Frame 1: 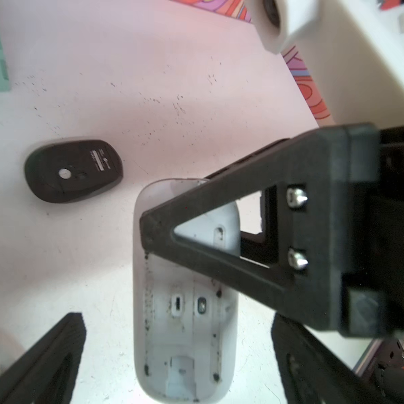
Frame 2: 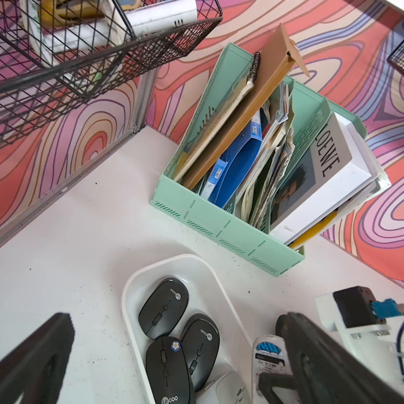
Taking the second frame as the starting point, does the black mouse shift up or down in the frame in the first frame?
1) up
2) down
1
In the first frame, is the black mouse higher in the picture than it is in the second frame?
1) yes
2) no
1
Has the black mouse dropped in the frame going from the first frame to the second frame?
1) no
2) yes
2
